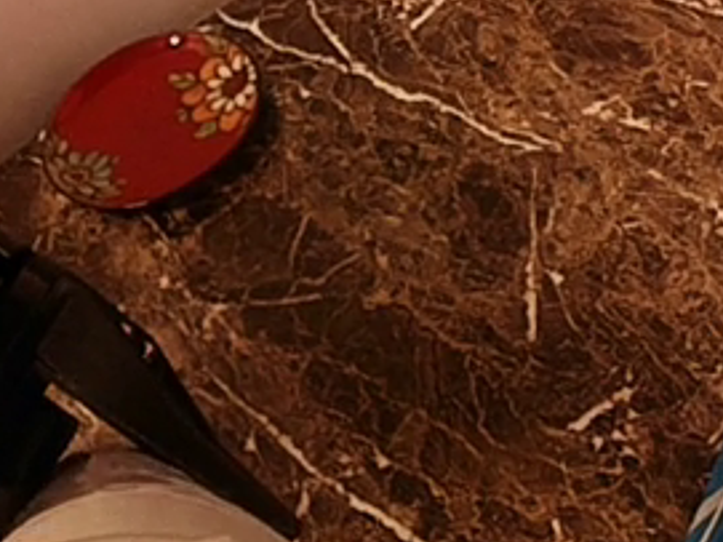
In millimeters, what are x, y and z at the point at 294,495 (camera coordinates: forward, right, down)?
(456, -34, 114)

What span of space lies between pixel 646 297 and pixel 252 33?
349 mm

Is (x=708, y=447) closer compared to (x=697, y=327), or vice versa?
(x=708, y=447)

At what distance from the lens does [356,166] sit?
567mm

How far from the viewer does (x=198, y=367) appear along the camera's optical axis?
509mm

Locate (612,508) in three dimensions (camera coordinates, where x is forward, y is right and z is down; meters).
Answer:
(0.421, 0.121, 0.115)

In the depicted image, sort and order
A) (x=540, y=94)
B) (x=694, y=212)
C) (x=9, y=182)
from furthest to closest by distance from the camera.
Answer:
(x=9, y=182) → (x=540, y=94) → (x=694, y=212)

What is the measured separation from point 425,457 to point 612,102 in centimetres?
25.8

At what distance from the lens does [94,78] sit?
0.63 m

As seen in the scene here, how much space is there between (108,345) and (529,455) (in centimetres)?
29.1

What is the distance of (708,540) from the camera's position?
0.39 m

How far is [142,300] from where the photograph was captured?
21.31 inches

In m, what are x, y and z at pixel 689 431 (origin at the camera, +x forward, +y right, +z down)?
(0.434, 0.164, 0.080)

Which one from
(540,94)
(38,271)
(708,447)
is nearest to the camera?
(38,271)

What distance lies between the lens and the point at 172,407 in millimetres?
203

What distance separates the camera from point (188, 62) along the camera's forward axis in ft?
2.08

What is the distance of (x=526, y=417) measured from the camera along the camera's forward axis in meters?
0.46

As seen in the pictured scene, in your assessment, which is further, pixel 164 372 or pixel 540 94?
pixel 540 94

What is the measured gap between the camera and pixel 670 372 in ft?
1.49

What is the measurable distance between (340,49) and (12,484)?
1.559 feet

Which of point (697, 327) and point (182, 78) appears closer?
point (697, 327)

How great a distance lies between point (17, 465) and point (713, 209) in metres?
0.42

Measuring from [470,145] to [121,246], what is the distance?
228 mm
